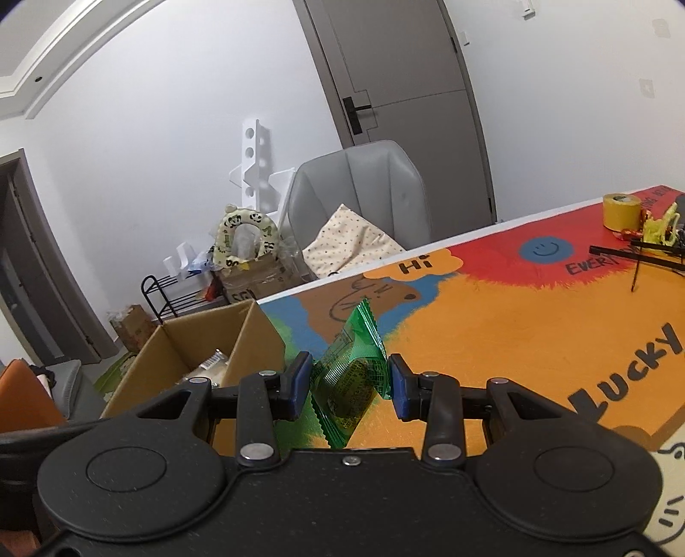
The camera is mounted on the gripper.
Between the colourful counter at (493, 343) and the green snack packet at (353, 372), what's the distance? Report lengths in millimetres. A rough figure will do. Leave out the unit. 252
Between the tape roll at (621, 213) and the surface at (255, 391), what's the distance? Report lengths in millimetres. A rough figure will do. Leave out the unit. 591
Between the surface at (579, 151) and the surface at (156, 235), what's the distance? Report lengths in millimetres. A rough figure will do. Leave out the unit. 2490
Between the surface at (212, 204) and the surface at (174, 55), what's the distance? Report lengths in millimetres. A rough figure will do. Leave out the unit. 1080
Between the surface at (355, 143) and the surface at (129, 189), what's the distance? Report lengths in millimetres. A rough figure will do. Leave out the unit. 1596
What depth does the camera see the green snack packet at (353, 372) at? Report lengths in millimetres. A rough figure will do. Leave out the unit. 127
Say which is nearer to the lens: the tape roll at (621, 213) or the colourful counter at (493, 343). colourful counter
